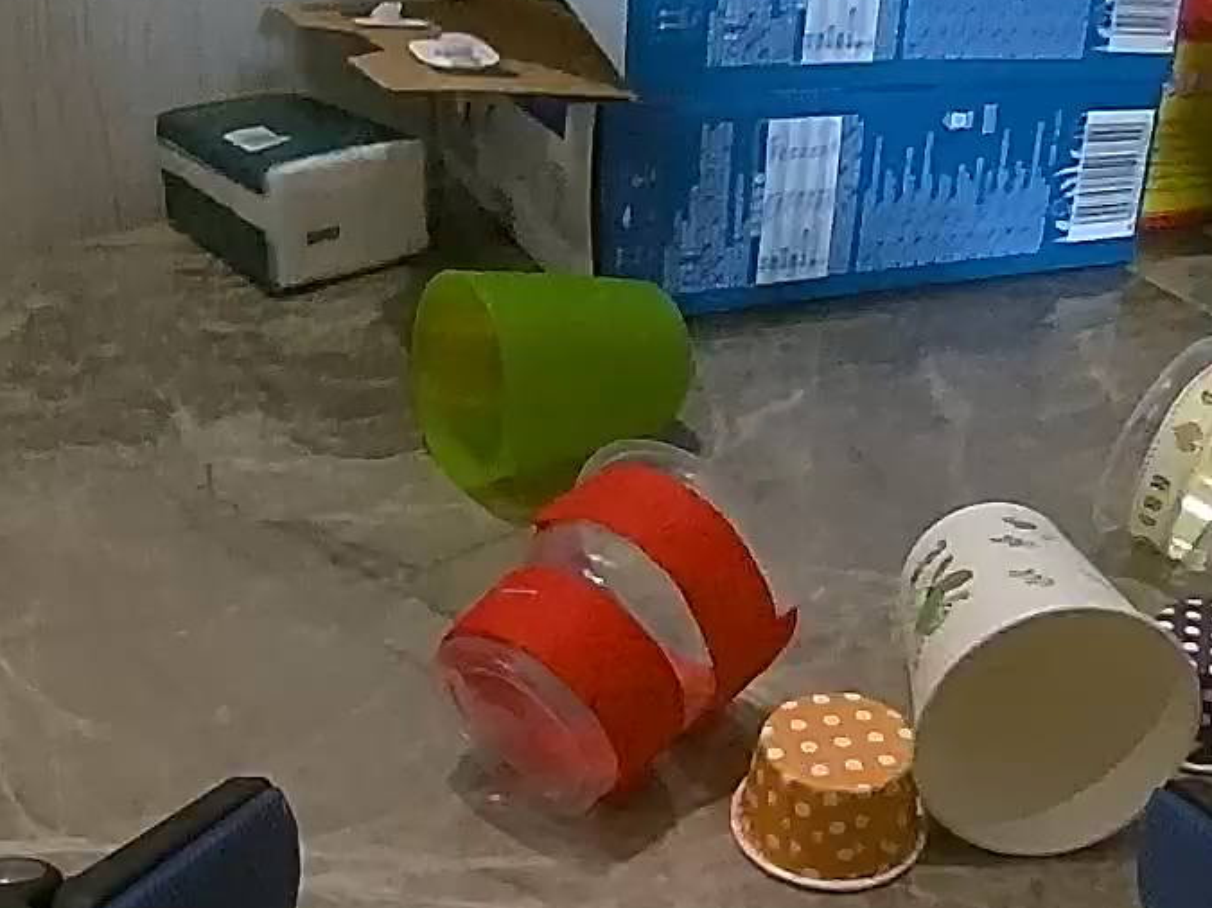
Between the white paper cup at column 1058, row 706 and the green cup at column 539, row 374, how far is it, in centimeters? Estimated: 21.2 centimeters.
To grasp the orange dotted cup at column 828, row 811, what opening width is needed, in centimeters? Looks like 4.3 centimeters.
